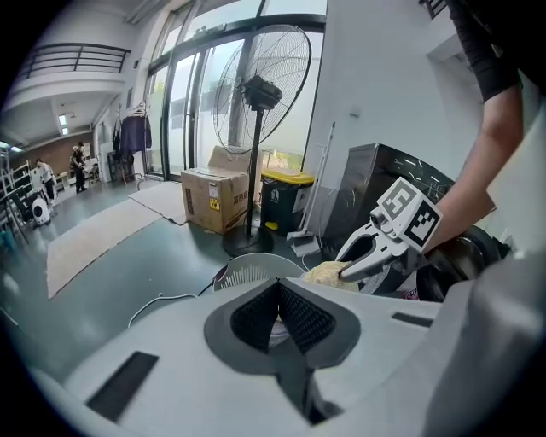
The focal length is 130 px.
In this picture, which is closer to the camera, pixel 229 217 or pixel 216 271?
pixel 216 271

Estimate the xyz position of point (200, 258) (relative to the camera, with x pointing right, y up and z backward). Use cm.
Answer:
(-51.3, -28.8, -79.2)

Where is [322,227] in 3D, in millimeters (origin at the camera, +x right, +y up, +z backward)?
(452, -105, -1183)

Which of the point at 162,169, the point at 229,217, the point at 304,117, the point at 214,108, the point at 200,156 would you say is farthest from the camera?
the point at 162,169

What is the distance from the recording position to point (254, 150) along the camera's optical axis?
0.722 m

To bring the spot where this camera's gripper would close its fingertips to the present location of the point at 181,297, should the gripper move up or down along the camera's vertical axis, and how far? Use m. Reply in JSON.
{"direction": "down", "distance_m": 0.380}

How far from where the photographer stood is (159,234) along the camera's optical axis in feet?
2.898

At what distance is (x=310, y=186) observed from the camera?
1031 mm

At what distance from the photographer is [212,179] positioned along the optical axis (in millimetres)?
837

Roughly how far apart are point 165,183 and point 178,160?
1.631ft

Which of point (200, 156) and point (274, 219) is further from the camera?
point (200, 156)

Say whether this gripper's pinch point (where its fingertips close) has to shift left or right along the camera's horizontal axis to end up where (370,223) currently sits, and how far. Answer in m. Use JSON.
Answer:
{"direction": "right", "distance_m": 0.182}

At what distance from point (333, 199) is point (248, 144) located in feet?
4.034

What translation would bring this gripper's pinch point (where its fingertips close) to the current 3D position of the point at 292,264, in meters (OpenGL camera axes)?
(0.065, -0.146, -0.405)

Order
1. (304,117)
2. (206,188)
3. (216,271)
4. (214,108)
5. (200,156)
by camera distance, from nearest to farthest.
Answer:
1. (216,271)
2. (206,188)
3. (304,117)
4. (214,108)
5. (200,156)

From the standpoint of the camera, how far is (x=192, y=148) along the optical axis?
163.9 cm

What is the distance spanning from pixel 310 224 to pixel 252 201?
62.3cm

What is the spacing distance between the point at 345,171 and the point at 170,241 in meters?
1.435

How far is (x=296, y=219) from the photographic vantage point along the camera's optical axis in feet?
3.734

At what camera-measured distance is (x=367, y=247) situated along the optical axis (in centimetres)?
21.9

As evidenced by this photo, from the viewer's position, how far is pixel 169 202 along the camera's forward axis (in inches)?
53.46

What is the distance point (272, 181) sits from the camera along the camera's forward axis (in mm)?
952

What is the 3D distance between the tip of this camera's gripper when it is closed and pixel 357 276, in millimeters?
158

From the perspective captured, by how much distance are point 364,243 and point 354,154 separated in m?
0.723

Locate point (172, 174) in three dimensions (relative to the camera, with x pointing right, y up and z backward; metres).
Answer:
(-1.925, 0.794, -2.001)

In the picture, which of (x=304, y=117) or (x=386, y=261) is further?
(x=304, y=117)

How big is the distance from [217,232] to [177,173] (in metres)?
1.846
